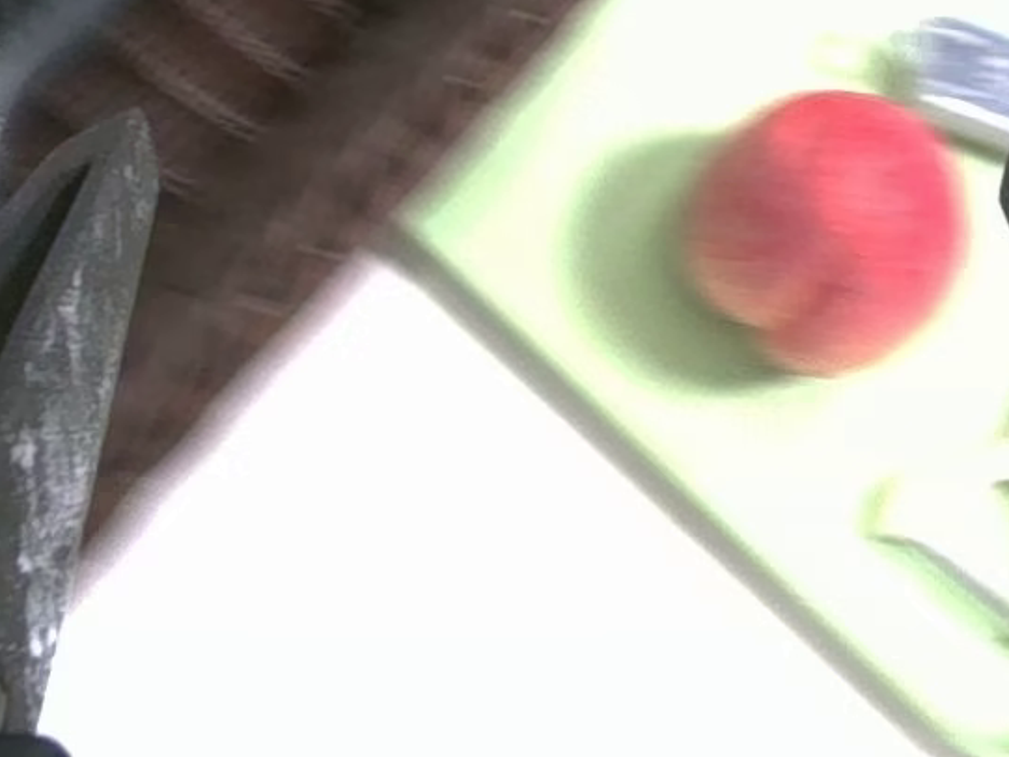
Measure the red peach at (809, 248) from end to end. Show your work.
Real size ≈ 6.7 cm
Endpoints: (743, 321), (922, 124)
Size in the image = sqrt((922 - 743)^2 + (321 - 124)^2) = 266 px
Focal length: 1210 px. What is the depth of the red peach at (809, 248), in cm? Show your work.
Depth = focal length * real size / size in the image = 1210 * 6.7 / 266 = 30.5 cm
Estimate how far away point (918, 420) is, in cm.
35.3
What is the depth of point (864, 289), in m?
0.284
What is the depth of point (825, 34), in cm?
38.1
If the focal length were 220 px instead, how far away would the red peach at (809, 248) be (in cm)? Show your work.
Depth = focal length * real size / size in the image = 220 * 6.7 / 266 = 5.5 cm
